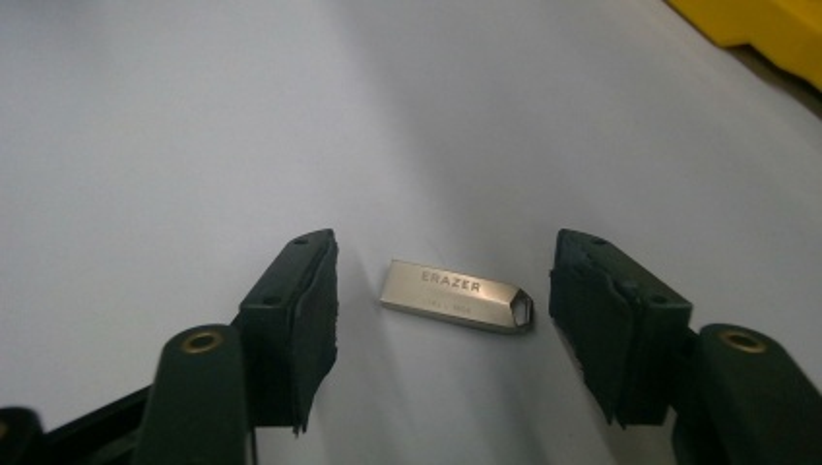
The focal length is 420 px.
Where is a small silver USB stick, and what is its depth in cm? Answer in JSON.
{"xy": [456, 295], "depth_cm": 11.0}
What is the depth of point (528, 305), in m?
0.108
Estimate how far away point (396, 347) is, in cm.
10.5
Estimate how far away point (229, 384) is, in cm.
5.3
